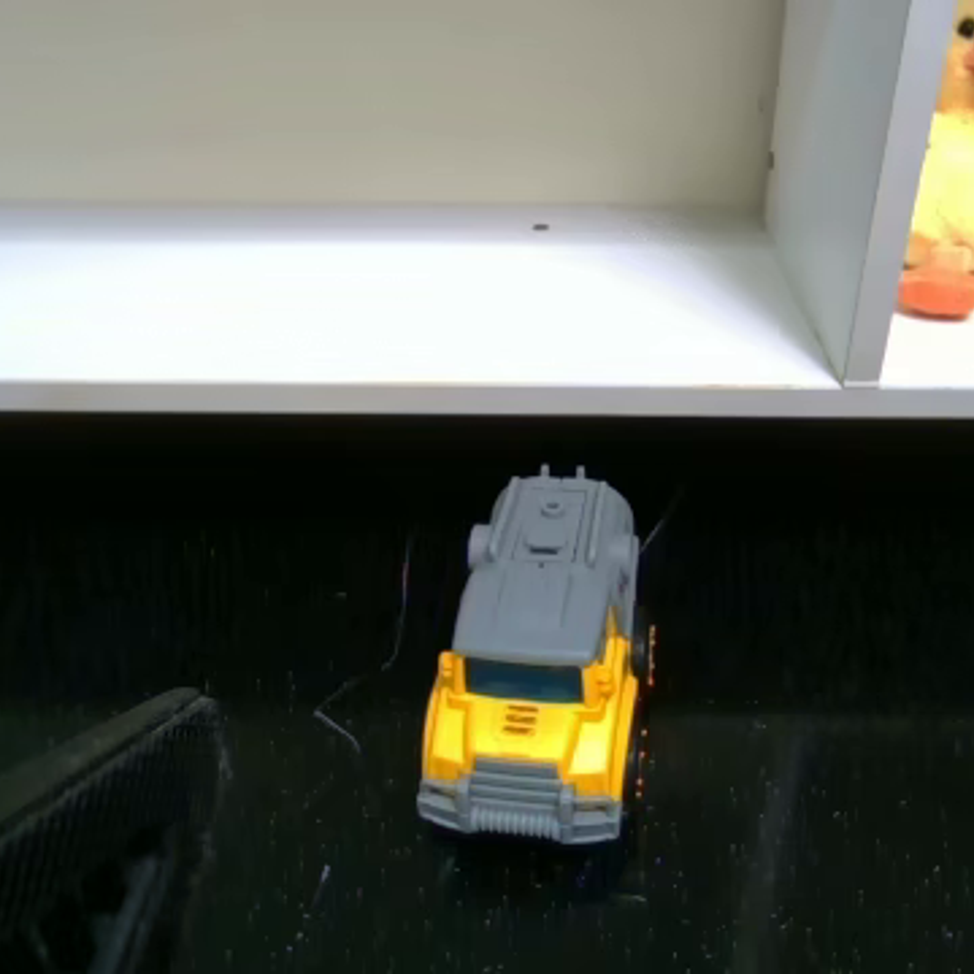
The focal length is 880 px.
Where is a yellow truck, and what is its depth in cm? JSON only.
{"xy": [531, 767], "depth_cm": 23.4}
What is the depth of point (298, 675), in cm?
31.3
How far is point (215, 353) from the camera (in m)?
0.309
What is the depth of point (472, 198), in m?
0.456
